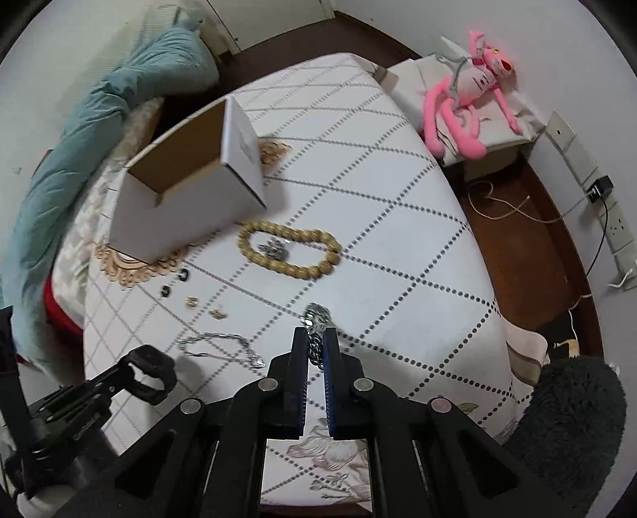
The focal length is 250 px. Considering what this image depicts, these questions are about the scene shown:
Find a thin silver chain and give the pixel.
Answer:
[219, 348]

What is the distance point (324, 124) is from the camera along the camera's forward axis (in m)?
0.26

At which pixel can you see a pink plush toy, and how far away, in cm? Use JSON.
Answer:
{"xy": [467, 104], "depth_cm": 50.2}

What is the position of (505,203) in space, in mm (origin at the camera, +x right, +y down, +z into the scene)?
(546, -169, 574)

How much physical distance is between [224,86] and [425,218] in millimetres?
1703

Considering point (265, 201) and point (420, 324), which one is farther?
point (265, 201)

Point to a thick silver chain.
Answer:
(317, 316)

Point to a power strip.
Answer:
(602,206)

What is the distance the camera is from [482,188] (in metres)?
0.61

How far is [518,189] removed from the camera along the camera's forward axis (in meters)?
0.57

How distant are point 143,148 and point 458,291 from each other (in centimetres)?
88.3

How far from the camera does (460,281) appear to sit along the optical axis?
0.536 feet

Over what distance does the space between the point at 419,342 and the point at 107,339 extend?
393 millimetres

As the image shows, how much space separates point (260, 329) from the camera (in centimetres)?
19.6

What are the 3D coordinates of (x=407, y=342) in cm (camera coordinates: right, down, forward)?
(6.2, 5.8, 16.2)

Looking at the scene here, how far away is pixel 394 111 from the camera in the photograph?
235mm

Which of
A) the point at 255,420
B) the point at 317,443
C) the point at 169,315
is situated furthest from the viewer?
the point at 169,315

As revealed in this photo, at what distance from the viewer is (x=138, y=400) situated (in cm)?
20.7

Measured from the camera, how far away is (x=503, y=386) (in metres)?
0.13

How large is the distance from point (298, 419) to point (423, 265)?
14.9cm

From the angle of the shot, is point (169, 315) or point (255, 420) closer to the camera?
point (255, 420)
